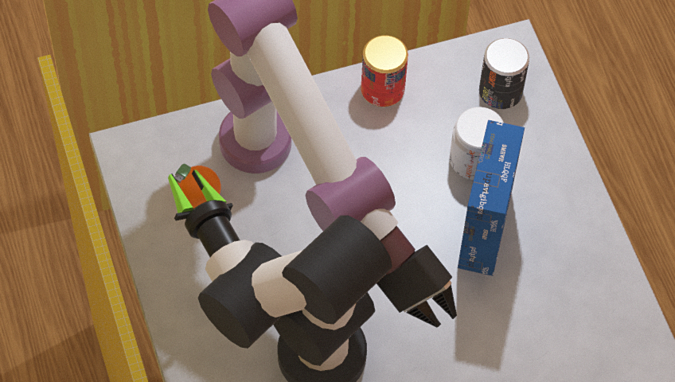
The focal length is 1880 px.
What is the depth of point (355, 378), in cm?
286.3
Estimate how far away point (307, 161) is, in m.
2.74
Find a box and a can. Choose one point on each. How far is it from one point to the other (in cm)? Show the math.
Box: pixel (490, 197), depth ≈ 281.9 cm
Can: pixel (384, 71), depth ≈ 304.0 cm
Difference in the image plane ≈ 25.6 cm
Depth difference = 304.0 - 281.9 = 22.1 cm
Distance = sqrt(difference in the image plane^2 + depth difference^2) = sqrt(25.6^2 + 22.1^2) = 33.8 cm
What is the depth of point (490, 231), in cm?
285.8
